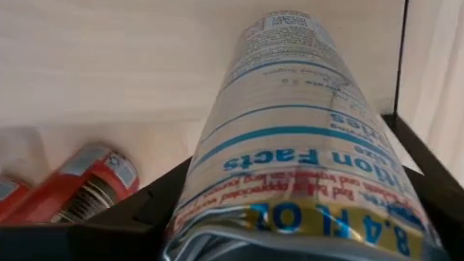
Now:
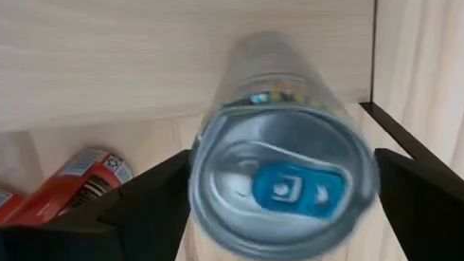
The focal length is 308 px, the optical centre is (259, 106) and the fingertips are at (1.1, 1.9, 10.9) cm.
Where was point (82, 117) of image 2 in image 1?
[81, 116]
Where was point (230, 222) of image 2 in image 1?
out of view
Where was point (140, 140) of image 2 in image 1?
[144, 141]
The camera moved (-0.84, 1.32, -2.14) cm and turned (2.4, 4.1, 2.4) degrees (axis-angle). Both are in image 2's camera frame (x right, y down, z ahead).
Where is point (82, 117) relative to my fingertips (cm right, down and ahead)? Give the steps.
Match in image 1: (81, 116)
Lens distortion: small
Corrected for the turn = (81, 116) rotated by (-2.4, -4.1, -2.4) degrees = (51, 138)
Shift in x = 51 - 82 = -31 px
Pixels from centre = 51 - 259 = -208 px
Depth = (focal length × move right - pixels from centre × move ahead) / shift = (308 × (-0.84) - (-208) × (-2.14)) / (-31) = (-258.72 - 445.12) / (-31) = -703.84 / (-31) = 22.7 cm
Right of the camera = (x - centre x) × depth / focal length = (82 - 259) × 22.7 / 308 = -13.0 cm
Down from the camera = (y - centre y) × depth / focal length = (117 - 106) × 22.7 / 308 = 0.8 cm
Offset = (right, down, depth) - fingertips = (-13.0, 0.8, 22.7) - (1.1, 1.9, 10.9) = (-14.1, -1.1, 11.8) cm
Would closing now pinch that exact spot? no
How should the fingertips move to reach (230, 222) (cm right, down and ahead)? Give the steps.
Match in image 1: out of view, so can't triangulate
Depth ≈ 9.2 cm
Right of the camera = (x - centre x) × depth / focal length = (230 - 259) × 9.2 / 308 = -0.9 cm
Down from the camera = (y - centre y) × depth / focal length = (222 - 106) × 9.2 / 308 = 3.5 cm
Offset = (right, down, depth) - fingertips = (-0.9, 3.5, 9.2) - (1.1, 1.9, 10.9) = (-2.0, 1.6, -1.7) cm
Would closing now pinch that exact spot? yes
